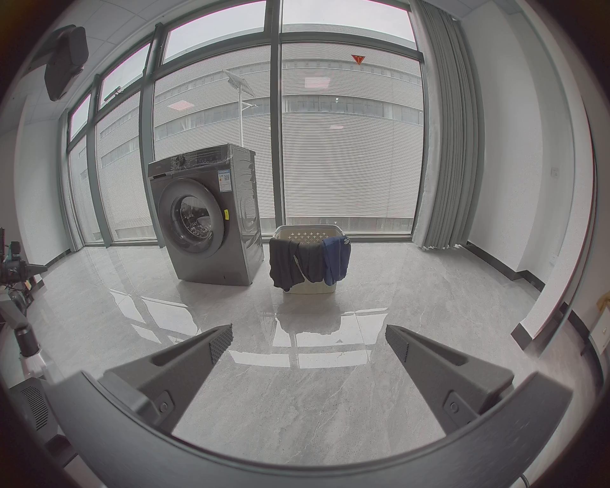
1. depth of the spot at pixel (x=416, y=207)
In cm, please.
Roughly 159.5 cm.
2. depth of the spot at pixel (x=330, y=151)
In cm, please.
Roughly 139.1 cm.
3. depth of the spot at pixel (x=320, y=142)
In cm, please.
Roughly 135.8 cm.
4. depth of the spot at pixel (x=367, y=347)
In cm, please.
Roughly 62.1 cm.
